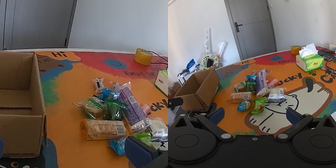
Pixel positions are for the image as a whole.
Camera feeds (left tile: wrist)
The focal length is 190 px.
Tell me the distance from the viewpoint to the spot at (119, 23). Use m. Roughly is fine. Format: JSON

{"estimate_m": 1.48}

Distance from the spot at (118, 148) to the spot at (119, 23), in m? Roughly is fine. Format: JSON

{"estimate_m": 1.33}

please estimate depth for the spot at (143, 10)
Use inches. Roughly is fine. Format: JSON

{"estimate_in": 49}

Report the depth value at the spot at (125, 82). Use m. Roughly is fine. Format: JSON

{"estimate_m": 0.60}

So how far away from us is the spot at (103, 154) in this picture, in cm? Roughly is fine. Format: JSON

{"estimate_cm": 33}

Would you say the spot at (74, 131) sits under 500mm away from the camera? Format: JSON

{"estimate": true}

